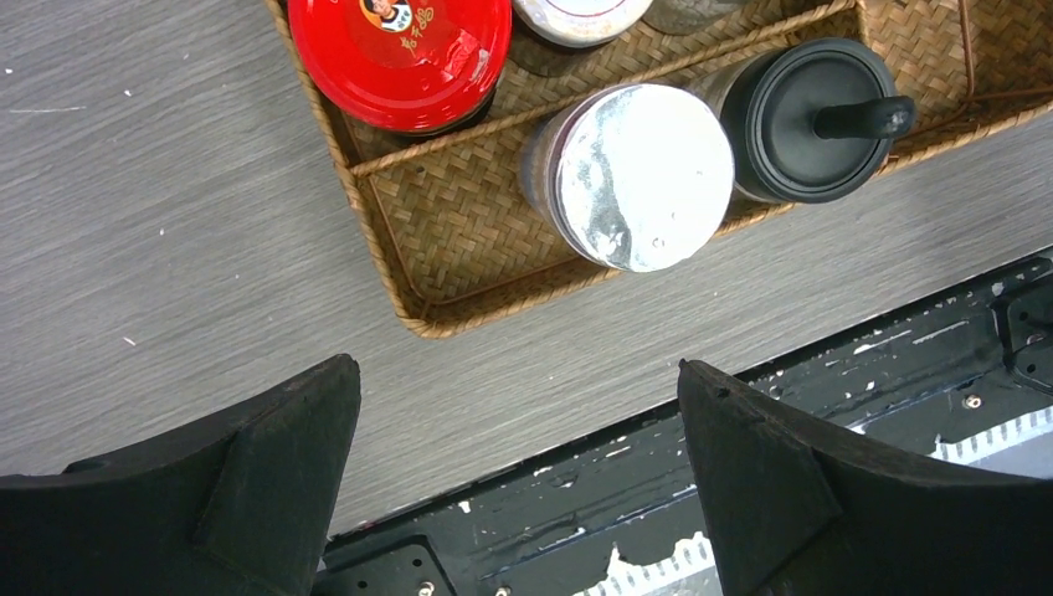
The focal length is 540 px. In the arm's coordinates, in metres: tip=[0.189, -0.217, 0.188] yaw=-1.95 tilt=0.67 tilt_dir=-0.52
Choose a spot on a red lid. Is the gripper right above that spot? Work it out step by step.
Red lid: at (404, 56)
Going straight down, the gripper lands at: (490, 270)
Error right in the image ~ -0.030 m
Error up in the image ~ 0.087 m
Image right, in the arm's axes = (cos(yaw), sin(yaw)) = (cos(-1.95), sin(-1.95)) = (-0.370, -0.929)
Image up, in the arm's axes = (-sin(yaw), cos(yaw)) = (0.929, -0.370)
Move = error right * image right + error up * image up = -0.030 * (-0.370, -0.929) + 0.087 * (0.929, -0.370) = (0.092, -0.004) m
Goal = tip + move = (0.189, -0.217) + (0.092, -0.004) = (0.281, -0.221) m
Distance to move = sqrt(0.092**2 + (-0.004)**2) = 0.092 m
Lined up (within 0.02 m)? 0.092 >= 0.02, so no
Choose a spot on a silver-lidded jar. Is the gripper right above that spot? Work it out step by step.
Silver-lidded jar: at (626, 174)
Going straight down, the gripper lands at: (490, 270)
Error right in the image ~ 0.035 m
Error up in the image ~ 0.053 m
Image right, in the arm's axes = (cos(yaw), sin(yaw)) = (cos(-1.95), sin(-1.95)) = (-0.370, -0.929)
Image up, in the arm's axes = (-sin(yaw), cos(yaw)) = (0.929, -0.370)
Move = error right * image right + error up * image up = 0.035 * (-0.370, -0.929) + 0.053 * (0.929, -0.370) = (0.036, -0.052) m
Goal = tip + move = (0.189, -0.217) + (0.036, -0.052) = (0.225, -0.269) m
Distance to move = sqrt(0.036**2 + (-0.052)**2) = 0.063 m
Lined up (within 0.02 m)? 0.063 >= 0.02, so no
